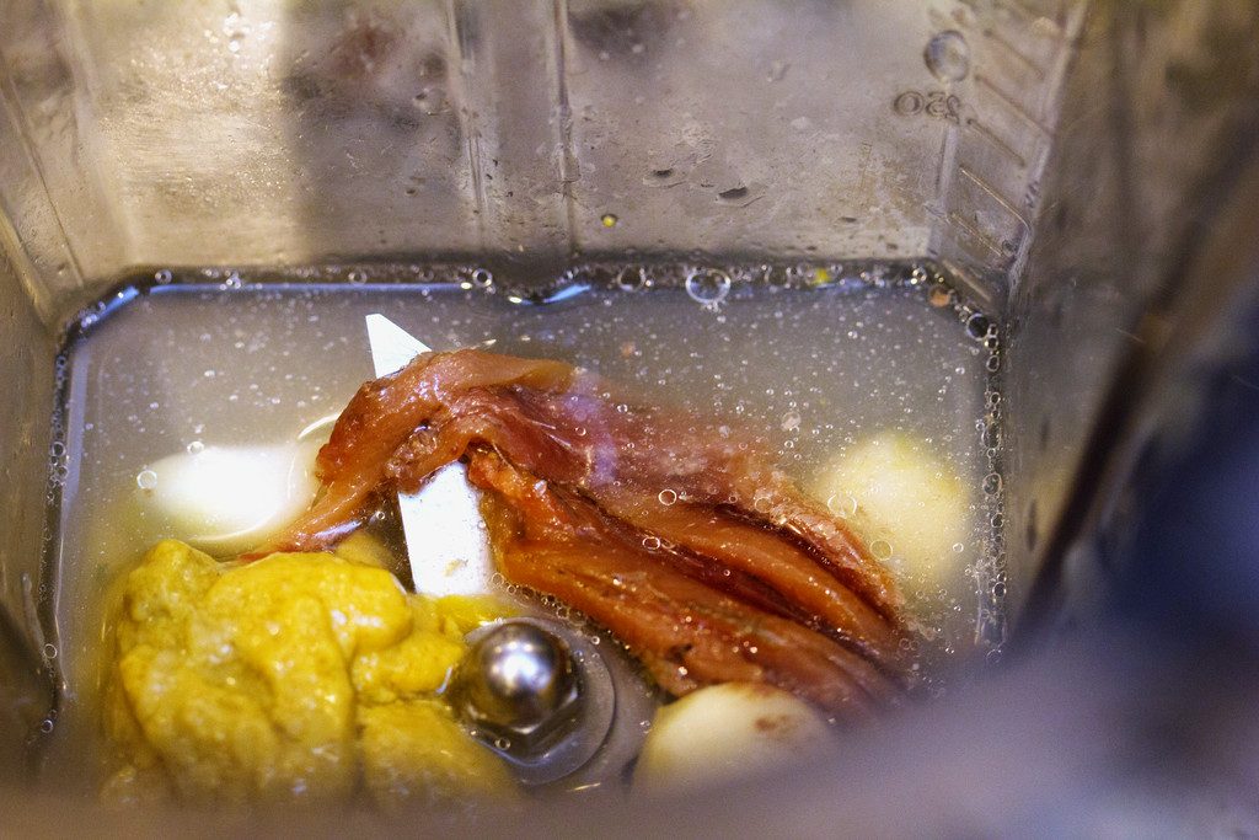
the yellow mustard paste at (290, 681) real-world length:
0.043 meters
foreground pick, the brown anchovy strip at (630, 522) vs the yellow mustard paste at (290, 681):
the yellow mustard paste
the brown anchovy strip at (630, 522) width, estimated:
0.027 meters
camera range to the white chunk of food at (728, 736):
0.182 meters
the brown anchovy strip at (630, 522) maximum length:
0.074 meters
